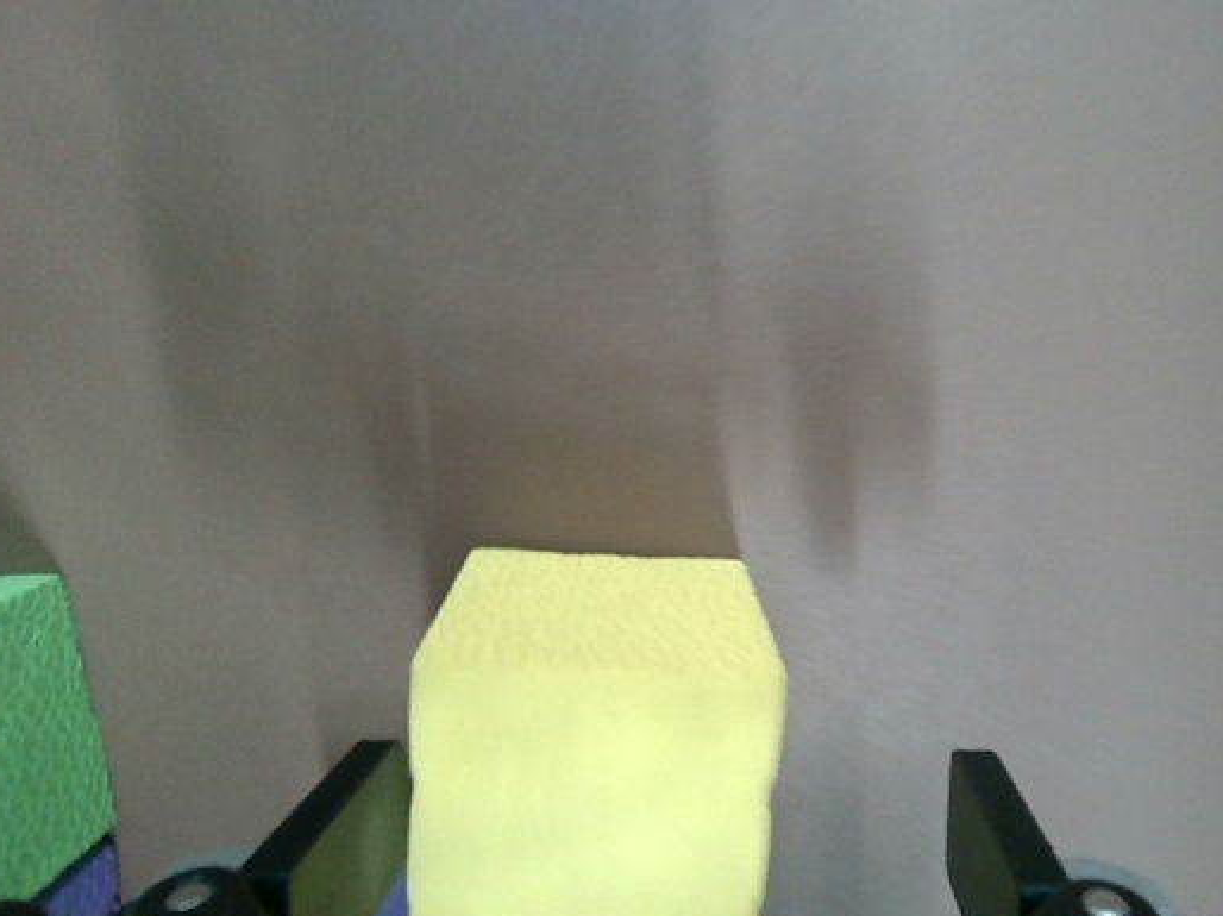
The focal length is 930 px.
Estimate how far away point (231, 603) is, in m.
0.204
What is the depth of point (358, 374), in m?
0.196
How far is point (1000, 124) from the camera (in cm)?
19.1
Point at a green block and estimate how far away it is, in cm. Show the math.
Position in the image: (22, 736)
Edge pixels: (42, 574), (42, 891)
Apparent size = 891 - 574 = 317 px
Actual size ≈ 6.5 cm
Distance from the camera = focal length * actual size / apparent size = 930 * 6.5 / 317 = 19.1 cm
